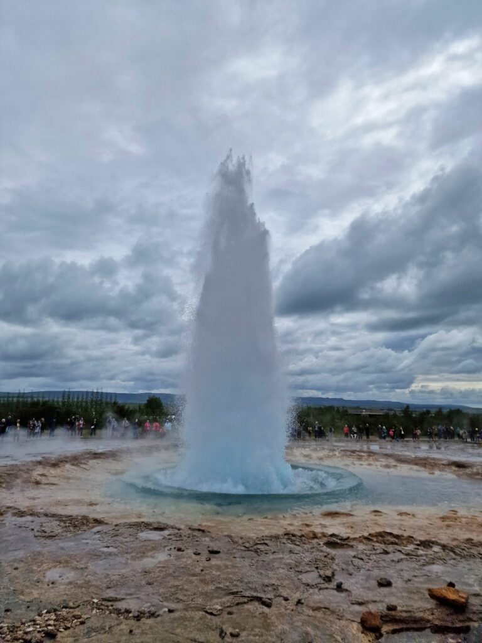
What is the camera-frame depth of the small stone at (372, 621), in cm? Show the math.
Opposite edges: (359, 621), (382, 621)
Real span parallel to the image plane ≈ 22.1 cm
Span in the image = 382 − 359 = 23 px
Focal length ≈ 430 px
Distance from the camera = focal length × real span ÷ span in the image = 430 × 22.1 ÷ 23 = 413.2 cm
